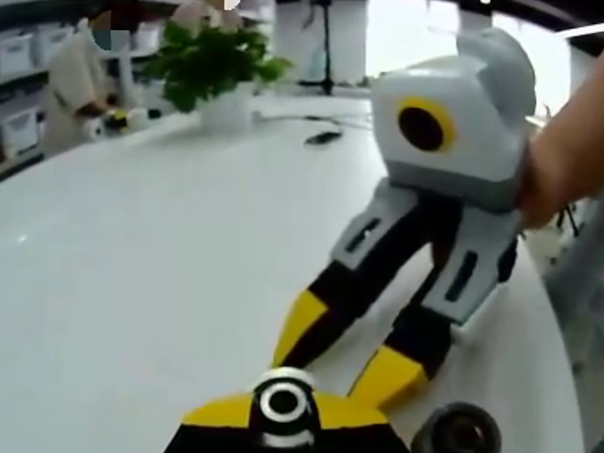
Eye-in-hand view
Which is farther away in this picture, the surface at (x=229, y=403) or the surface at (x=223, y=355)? The surface at (x=223, y=355) is the farther one.
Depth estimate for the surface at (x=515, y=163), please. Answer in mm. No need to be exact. 110 millimeters or so.
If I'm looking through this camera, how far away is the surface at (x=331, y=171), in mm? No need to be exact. It's roughly 442 millimeters from the lens.
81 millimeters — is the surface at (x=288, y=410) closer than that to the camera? No.
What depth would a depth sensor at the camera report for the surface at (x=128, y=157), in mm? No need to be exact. That's 576 millimeters.
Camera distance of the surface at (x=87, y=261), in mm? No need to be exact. Somewhere near 234 millimeters.
